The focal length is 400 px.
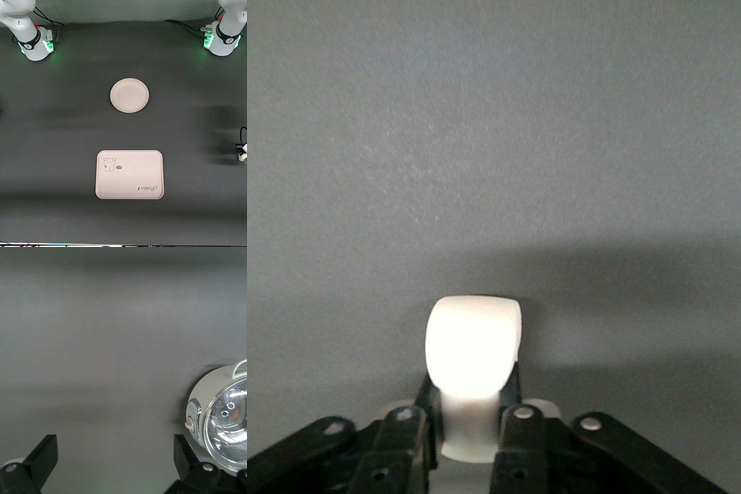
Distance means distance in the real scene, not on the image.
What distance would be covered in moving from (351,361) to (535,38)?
15.0cm

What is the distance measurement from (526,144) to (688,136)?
6.2 cm

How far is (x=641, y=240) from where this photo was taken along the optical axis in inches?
6.10

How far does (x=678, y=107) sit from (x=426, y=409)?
0.141 m

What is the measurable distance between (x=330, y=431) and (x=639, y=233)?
125 mm

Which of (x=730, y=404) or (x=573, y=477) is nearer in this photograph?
(x=573, y=477)

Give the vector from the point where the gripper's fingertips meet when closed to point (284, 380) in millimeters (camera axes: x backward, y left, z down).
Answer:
(-7, 82, -7)

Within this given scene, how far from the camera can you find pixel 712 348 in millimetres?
156

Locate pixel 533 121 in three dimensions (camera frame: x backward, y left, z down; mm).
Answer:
(-154, -15, -49)

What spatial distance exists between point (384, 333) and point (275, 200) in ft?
0.233

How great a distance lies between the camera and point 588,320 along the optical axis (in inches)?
6.26

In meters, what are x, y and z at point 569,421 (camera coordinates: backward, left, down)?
(-0.163, -0.031, 0.072)

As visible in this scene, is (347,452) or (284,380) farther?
(284,380)

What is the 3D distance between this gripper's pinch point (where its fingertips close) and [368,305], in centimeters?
6.0

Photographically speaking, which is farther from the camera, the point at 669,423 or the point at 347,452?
the point at 669,423

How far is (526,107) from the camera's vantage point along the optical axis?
15.4 centimetres

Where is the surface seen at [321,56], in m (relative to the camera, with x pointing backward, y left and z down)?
(-0.158, 0.068, -0.076)

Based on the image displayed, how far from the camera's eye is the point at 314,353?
0.169 metres

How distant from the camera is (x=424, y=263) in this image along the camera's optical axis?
16.2 cm

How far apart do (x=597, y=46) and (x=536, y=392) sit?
138 millimetres

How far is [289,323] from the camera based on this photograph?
0.169 metres

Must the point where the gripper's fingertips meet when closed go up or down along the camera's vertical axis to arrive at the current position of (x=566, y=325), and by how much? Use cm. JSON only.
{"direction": "up", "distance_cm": 3.2}

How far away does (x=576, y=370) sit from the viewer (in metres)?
0.161

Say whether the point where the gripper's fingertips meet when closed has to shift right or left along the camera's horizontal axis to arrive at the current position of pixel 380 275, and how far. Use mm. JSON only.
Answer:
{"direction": "left", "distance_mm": 39}

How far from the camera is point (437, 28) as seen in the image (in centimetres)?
15.4
